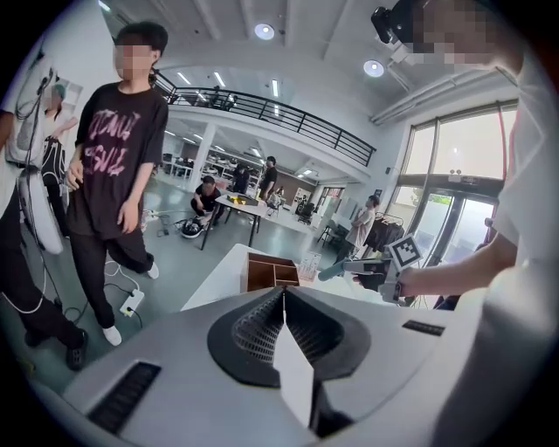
### Give the pixel coordinates of any counter. Not visible? Then just say can't see it.
(223, 279)

### Estimate, in the real 3D scene, the distance from the surface at (398, 173) to the surface at (321, 154). A rough figure will do.
about 7 feet

### What's the distance between the box at (271, 272) and the surface at (265, 116)? A rough figure will do. Not visible? Then just say can't see it.
about 15 feet

